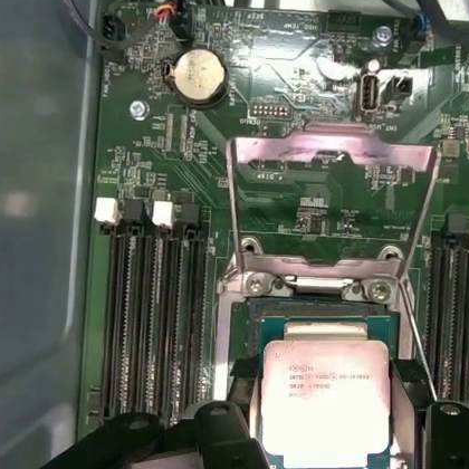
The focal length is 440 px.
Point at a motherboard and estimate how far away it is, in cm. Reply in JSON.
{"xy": [313, 170], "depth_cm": 17.5}
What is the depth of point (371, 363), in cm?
14.5
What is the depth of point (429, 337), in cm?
17.2
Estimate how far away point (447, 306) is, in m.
0.17
